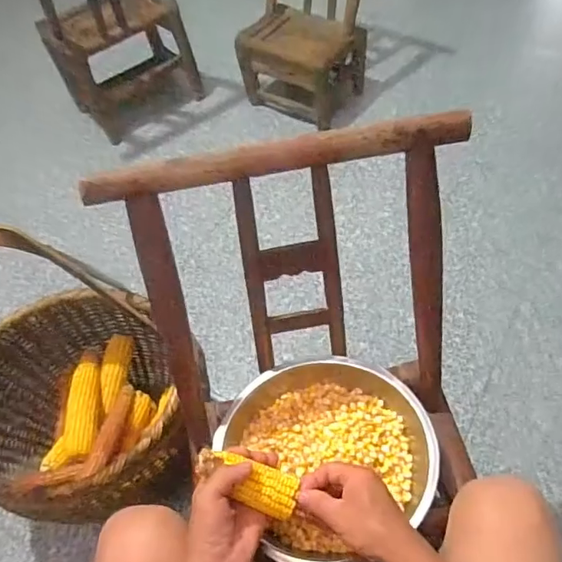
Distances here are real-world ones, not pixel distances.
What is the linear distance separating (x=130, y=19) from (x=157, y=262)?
1.109m

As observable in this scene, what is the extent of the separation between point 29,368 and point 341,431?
652 mm

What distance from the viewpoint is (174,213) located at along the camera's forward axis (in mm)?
1428

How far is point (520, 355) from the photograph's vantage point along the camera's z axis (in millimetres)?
1046

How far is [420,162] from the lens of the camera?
1.780 feet

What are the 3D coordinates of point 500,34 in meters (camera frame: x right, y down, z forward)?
(0.920, -0.992, 2.207)

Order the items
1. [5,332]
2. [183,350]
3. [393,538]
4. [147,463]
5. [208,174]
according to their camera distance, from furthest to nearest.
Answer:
[5,332] > [147,463] > [183,350] > [208,174] > [393,538]

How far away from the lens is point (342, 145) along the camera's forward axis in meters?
0.535

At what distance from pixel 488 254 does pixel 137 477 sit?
0.950 m

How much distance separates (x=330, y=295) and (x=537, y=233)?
0.843m

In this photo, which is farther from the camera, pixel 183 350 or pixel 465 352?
pixel 465 352

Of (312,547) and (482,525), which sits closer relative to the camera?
(482,525)

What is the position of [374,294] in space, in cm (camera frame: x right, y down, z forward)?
(22.1, 4.1, 116.4)

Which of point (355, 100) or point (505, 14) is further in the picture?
point (505, 14)

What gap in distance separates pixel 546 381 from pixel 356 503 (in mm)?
728

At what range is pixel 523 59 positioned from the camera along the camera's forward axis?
90.91 inches

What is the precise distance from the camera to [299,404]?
26.62 inches

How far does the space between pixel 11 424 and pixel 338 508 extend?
0.721m

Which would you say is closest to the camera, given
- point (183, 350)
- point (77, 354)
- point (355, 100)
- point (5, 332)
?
point (183, 350)

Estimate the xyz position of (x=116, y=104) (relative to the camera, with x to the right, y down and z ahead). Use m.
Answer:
(-0.472, -0.493, 1.563)

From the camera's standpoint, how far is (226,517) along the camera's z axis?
463 mm

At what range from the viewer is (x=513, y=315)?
1096 millimetres

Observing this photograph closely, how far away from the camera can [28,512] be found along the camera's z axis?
708 millimetres
